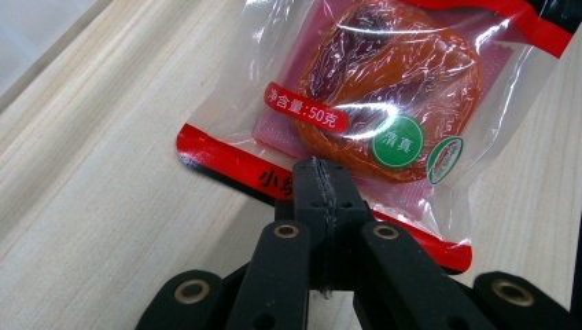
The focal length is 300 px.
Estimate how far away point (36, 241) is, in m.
0.097
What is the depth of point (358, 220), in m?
0.071
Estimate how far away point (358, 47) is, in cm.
10.2
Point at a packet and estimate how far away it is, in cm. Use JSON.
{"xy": [386, 85], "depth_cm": 10.0}
